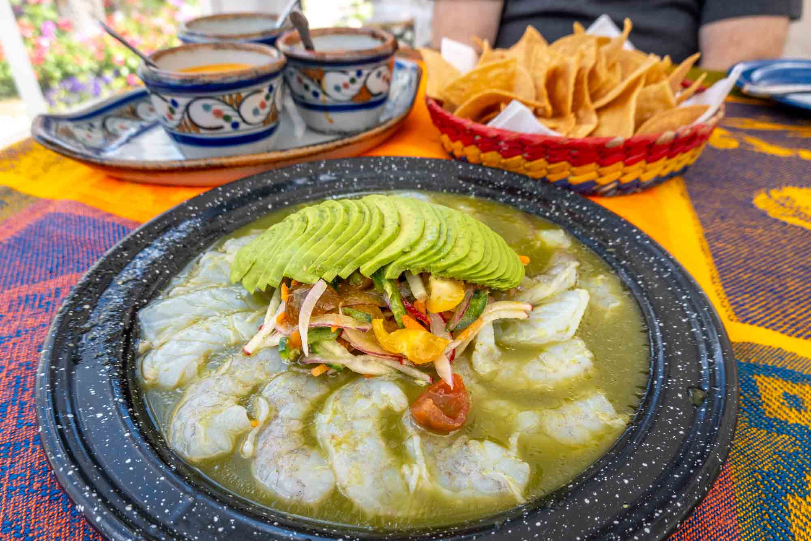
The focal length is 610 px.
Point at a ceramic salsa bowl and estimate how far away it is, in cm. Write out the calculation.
Position in the image: (215, 97)
Opposite edges: (141, 79), (277, 110)
Apparent span = √((277 − 141)² + (110 − 79)²) = 139 px
Actual span ≈ 9.2 cm
Distance from the camera = focal length × actual span ÷ apparent span = 610 × 9.2 ÷ 139 = 40.4 cm
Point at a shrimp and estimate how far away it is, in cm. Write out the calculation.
Position in the image: (364, 444)
Opposite edges: (351, 382), (378, 514)
Apparent span = √((378 − 351)² + (514 − 382)²) = 135 px
Actual span ≈ 5.7 cm
Distance from the camera = focal length × actual span ÷ apparent span = 610 × 5.7 ÷ 135 = 25.8 cm
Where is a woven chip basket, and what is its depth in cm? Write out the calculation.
Position in the image: (576, 154)
Opposite edges: (443, 144), (693, 161)
Apparent span = √((693 − 443)² + (161 − 144)²) = 251 px
Actual span ≈ 16.2 cm
Distance from the camera = focal length × actual span ÷ apparent span = 610 × 16.2 ÷ 251 = 39.4 cm
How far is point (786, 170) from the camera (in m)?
0.458
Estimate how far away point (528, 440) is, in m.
0.259
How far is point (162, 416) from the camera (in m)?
0.260
